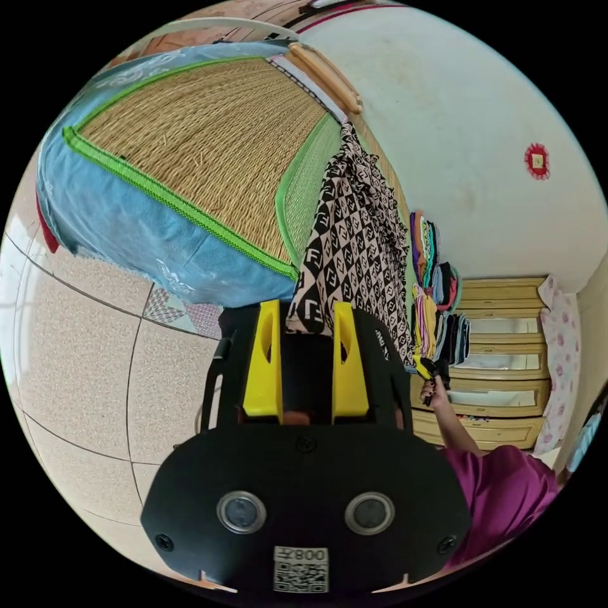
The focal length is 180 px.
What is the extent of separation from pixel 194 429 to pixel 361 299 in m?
0.925

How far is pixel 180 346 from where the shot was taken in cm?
62.7

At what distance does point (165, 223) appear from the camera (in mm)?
140

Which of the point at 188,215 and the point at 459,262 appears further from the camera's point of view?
the point at 459,262

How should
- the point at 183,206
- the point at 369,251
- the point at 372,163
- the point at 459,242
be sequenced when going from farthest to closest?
the point at 459,242
the point at 372,163
the point at 369,251
the point at 183,206

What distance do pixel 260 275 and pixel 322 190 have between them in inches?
8.24

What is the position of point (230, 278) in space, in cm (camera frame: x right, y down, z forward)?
(-10.2, -4.0, 22.3)

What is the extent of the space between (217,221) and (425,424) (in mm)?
2457

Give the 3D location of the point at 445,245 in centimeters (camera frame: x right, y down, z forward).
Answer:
(139.7, -62.9, 138.7)

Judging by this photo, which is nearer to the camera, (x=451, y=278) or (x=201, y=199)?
(x=201, y=199)

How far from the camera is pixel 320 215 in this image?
267 millimetres

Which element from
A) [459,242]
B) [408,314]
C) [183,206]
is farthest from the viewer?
[459,242]

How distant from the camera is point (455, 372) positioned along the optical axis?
5.111ft

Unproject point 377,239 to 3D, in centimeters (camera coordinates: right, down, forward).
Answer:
(21.6, -20.7, 48.9)

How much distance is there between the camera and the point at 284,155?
9.61 inches

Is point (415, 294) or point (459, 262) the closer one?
point (415, 294)

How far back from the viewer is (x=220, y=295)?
0.308 m

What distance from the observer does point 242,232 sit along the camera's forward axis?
19.2cm

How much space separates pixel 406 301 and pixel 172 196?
1037 mm

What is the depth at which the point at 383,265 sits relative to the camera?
0.504 m

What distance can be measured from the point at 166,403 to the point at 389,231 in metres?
1.116

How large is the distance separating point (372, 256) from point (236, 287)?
0.380m

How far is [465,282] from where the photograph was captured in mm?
1682
